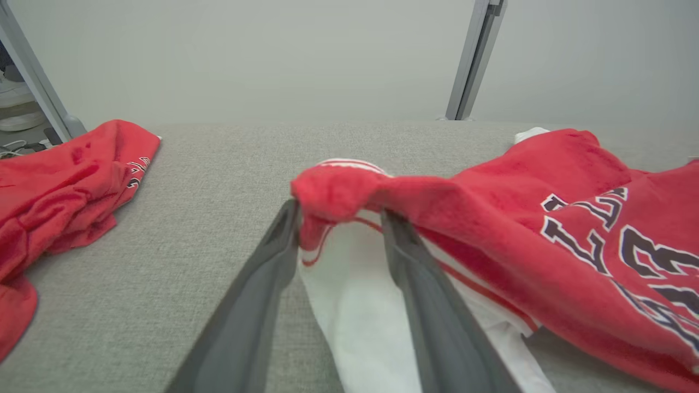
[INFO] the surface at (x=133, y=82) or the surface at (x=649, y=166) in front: the surface at (x=649, y=166)
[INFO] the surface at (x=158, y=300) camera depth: 16.2 cm
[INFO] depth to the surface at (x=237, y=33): 55.3 cm
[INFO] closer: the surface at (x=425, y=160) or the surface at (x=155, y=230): the surface at (x=155, y=230)
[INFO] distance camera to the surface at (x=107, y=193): 20.7 cm
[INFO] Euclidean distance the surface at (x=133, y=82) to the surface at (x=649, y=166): 93.6 cm
